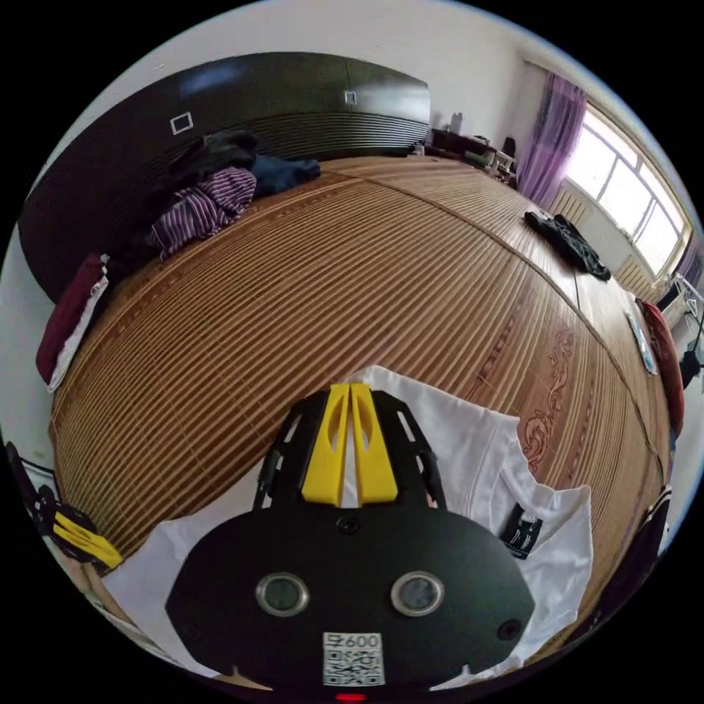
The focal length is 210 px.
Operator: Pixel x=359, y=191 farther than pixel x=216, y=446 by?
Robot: Roughly 24.4 cm farther from the camera.
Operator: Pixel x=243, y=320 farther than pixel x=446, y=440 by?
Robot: Roughly 6.6 cm farther from the camera.
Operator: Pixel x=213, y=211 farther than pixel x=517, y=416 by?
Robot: Roughly 13.8 cm farther from the camera.
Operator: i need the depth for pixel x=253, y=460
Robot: 18.8 cm from the camera.
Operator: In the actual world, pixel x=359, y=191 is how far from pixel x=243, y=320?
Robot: Looks like 46.1 cm.
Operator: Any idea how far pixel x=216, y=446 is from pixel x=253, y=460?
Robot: The distance is about 4.8 cm.
